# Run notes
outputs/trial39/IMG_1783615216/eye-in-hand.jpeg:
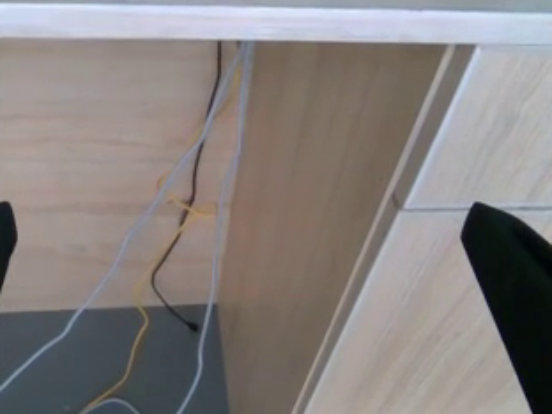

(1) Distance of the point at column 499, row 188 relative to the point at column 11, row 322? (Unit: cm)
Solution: 111 centimetres
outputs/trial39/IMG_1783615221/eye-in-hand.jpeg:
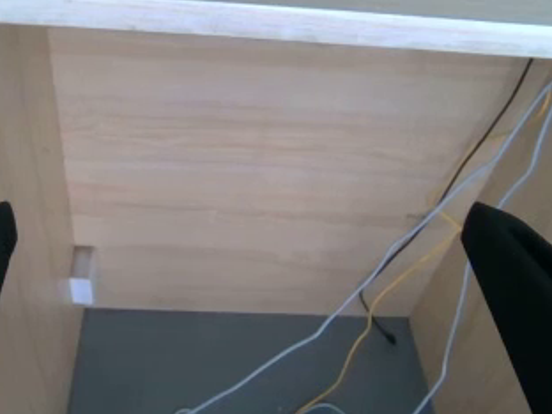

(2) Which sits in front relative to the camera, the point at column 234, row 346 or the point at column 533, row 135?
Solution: the point at column 533, row 135
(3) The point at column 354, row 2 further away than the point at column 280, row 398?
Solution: nope
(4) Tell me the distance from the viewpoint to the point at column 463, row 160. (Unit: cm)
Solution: 109 centimetres
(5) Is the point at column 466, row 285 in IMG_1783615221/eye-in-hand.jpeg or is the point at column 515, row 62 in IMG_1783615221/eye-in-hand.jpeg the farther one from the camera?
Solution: the point at column 466, row 285 in IMG_1783615221/eye-in-hand.jpeg
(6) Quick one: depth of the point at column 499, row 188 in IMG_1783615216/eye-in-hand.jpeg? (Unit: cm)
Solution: 44 centimetres
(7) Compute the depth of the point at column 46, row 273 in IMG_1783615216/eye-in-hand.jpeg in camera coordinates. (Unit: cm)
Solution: 118 centimetres
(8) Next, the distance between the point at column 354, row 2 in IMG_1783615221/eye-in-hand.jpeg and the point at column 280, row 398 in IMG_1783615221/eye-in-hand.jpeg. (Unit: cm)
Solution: 103 centimetres
